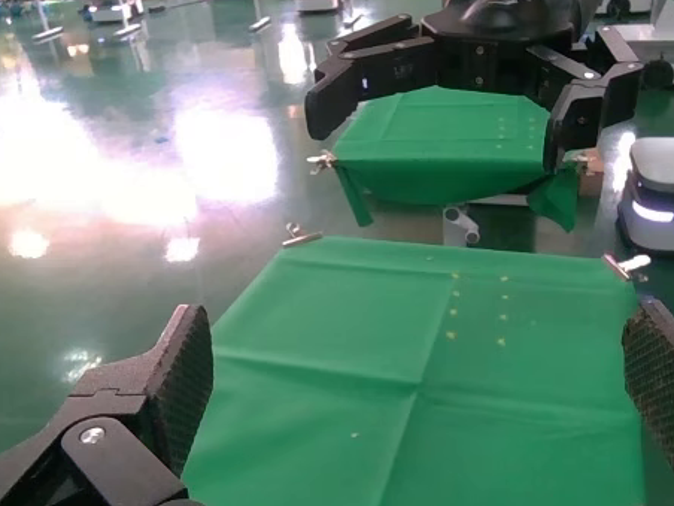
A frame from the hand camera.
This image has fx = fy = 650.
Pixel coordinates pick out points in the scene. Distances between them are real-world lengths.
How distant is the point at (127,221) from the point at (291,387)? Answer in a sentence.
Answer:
In the real scene, the point at (291,387) and the point at (127,221) are separated by 2.27 metres, point to point.
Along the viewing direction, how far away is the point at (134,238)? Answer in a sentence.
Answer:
The distance from the camera to the point at (134,238) comes out to 2.77 metres.
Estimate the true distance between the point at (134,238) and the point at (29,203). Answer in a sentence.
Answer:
The distance from the point at (134,238) to the point at (29,203) is 0.68 metres.
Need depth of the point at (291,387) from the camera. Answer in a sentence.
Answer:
From where the picture was taken, the point at (291,387) is about 0.82 metres away.
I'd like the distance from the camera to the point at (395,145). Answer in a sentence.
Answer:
Relative to the camera, the point at (395,145) sits at a depth of 1.59 metres.
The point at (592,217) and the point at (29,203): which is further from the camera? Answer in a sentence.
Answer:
Between the point at (592,217) and the point at (29,203), the greater distance from the camera belongs to the point at (29,203).
